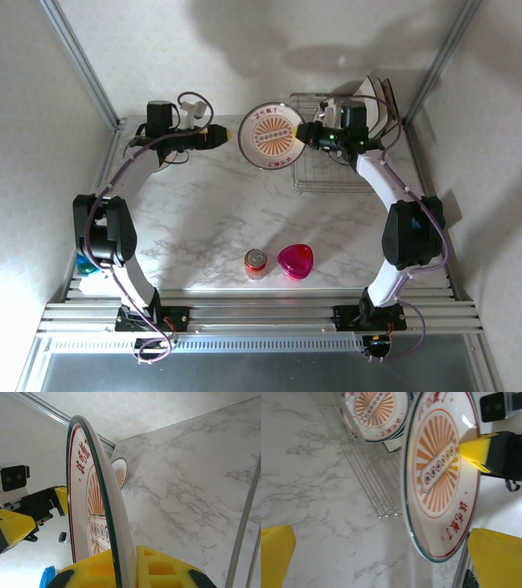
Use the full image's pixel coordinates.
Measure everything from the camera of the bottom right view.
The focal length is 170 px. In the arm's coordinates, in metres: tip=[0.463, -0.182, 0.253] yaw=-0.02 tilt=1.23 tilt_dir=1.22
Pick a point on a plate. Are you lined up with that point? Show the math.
Plate: at (442, 465)
Where the gripper would land if it went straight down: (269, 569)
Offset right in the picture ≈ 0.099 m
Offset up in the picture ≈ 0.106 m
Picture right, in the arm's axes = (cos(yaw), sin(yaw)) = (cos(-0.02), sin(-0.02)) = (1.000, -0.020)
Picture up, in the arm's axes = (-sin(yaw), cos(yaw)) = (0.020, 1.000)
Move = offset right × picture right + offset up × picture up = 0.099 × (1.000, -0.020) + 0.106 × (0.020, 1.000) = (0.101, 0.104) m
Goal = tip + move = (0.463, -0.182) + (0.101, 0.104) = (0.564, -0.078) m
Distance to move = √(0.101² + 0.104²) = 0.145 m
Lined up (within 0.02 m)? 0.145 ≥ 0.02, so no
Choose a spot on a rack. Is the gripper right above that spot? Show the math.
Rack: at (371, 478)
Where the gripper would land if it went straight down: (269, 569)
Offset right in the picture ≈ 0.173 m
Offset up in the picture ≈ 0.242 m
Picture right, in the arm's axes = (cos(yaw), sin(yaw)) = (cos(-0.02), sin(-0.02)) = (1.000, -0.020)
Picture up, in the arm's axes = (-sin(yaw), cos(yaw)) = (0.020, 1.000)
Move = offset right × picture right + offset up × picture up = 0.173 × (1.000, -0.020) + 0.242 × (0.020, 1.000) = (0.178, 0.239) m
Goal = tip + move = (0.463, -0.182) + (0.178, 0.239) = (0.641, 0.057) m
Distance to move = √(0.178² + 0.239²) = 0.298 m
Lined up (within 0.02 m)? 0.298 ≥ 0.02, so no
